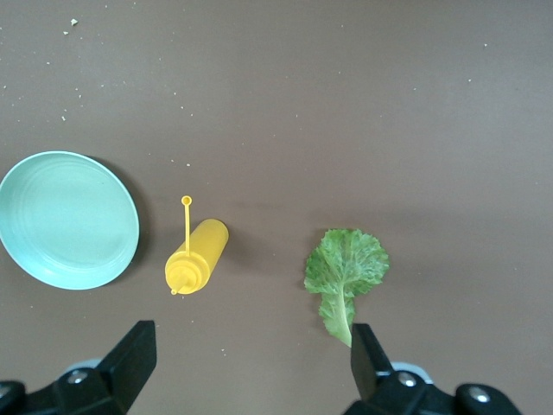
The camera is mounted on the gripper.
### Distance from camera: which is greater, the spot at (98, 380) or the lettuce leaf at (346, 269)? Answer in a sentence.
The more distant is the lettuce leaf at (346, 269).

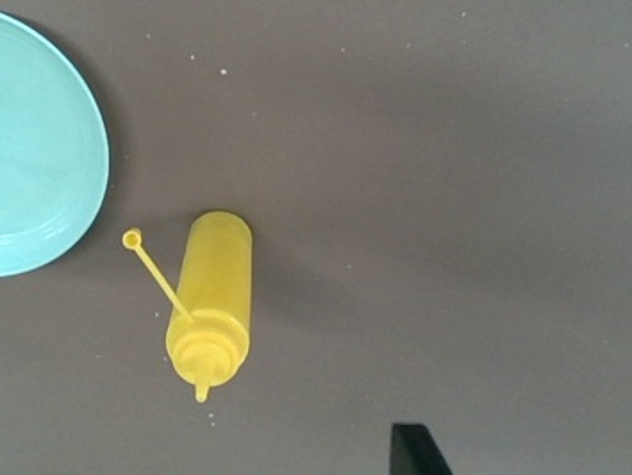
### Distance from camera: which is greater, the spot at (74, 18) or the spot at (604, 393)? Answer in a sentence.
The more distant is the spot at (604, 393).

